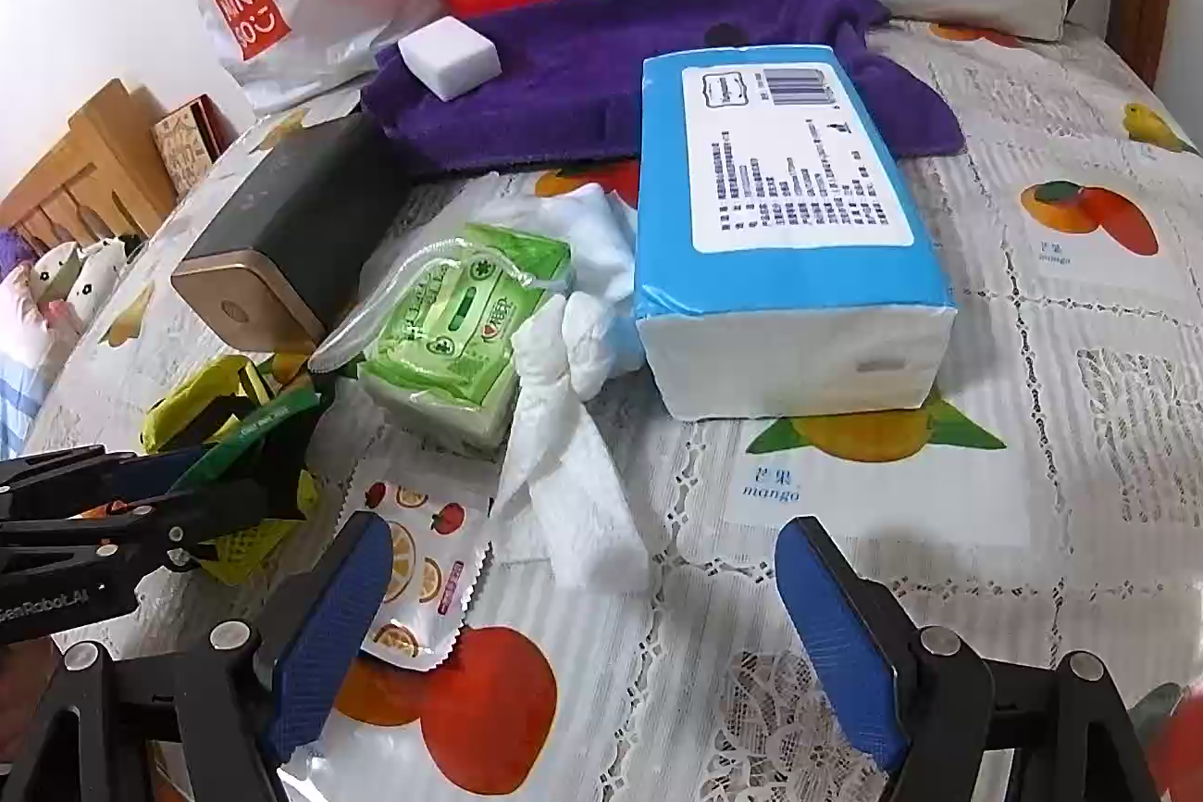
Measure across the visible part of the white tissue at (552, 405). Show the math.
Physical size ≈ 8.4 cm
Edges: (540, 307), (576, 587)
Apparent size = √((576 - 540)² + (587 - 307)²) = 282 px
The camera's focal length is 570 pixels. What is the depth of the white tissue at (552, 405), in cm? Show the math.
Distance = focal length · physical size / apparent size = 570 · 8.4 / 282 = 17.0 cm
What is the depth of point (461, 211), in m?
0.293
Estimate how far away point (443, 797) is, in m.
0.129
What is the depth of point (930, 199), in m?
0.220
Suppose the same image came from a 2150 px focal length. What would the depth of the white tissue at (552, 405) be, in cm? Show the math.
Distance = focal length · physical size / apparent size = 2150 · 8.4 / 282 = 64.0 cm
